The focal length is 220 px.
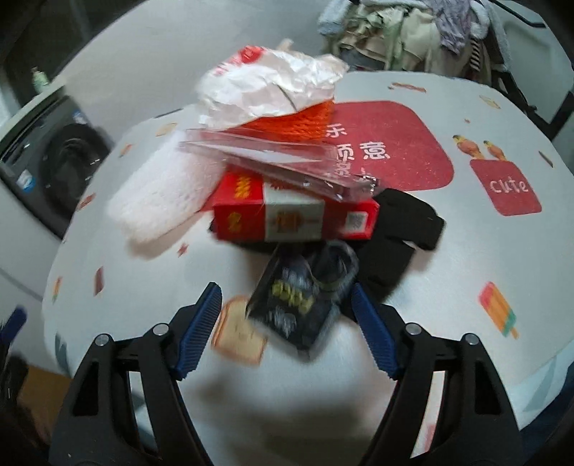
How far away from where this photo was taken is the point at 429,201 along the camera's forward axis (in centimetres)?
15.4

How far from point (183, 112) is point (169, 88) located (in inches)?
26.35

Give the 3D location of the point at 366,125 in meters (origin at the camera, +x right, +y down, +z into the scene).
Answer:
(0.093, -0.122, 0.226)

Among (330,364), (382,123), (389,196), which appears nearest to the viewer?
(330,364)

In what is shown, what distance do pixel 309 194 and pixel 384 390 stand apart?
0.121 m

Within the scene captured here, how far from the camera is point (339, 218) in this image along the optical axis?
0.113 m

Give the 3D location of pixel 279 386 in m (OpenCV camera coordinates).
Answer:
(-0.005, 0.095, 0.109)

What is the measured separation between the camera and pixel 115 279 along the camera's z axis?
182 mm

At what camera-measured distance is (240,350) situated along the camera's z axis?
0.126 metres

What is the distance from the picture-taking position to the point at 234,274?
0.520 ft

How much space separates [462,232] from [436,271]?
44 millimetres

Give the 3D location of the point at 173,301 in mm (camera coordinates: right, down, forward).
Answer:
(-92, 58, 155)

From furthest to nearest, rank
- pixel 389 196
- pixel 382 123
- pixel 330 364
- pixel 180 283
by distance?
pixel 382 123 > pixel 180 283 > pixel 389 196 > pixel 330 364

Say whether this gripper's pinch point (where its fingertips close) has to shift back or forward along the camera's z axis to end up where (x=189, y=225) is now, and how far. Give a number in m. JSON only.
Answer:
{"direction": "forward", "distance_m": 0.066}

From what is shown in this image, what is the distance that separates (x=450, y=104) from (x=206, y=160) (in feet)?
1.172

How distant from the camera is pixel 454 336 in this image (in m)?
0.097

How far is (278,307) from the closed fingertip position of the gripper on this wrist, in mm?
14

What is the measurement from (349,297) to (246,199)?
0.074m

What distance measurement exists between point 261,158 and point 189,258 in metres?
0.111

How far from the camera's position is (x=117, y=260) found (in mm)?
196

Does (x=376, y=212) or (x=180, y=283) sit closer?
(x=376, y=212)

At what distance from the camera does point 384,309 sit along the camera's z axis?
0.082 meters

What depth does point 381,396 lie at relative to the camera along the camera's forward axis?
0.304ft

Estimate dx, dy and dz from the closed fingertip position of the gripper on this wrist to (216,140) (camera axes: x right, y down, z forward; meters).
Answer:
(-0.053, -0.102, 0.019)

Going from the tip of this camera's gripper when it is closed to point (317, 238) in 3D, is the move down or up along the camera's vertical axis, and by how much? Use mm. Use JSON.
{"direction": "up", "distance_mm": 32}

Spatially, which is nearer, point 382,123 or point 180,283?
point 180,283

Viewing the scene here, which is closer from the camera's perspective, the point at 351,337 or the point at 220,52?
the point at 351,337
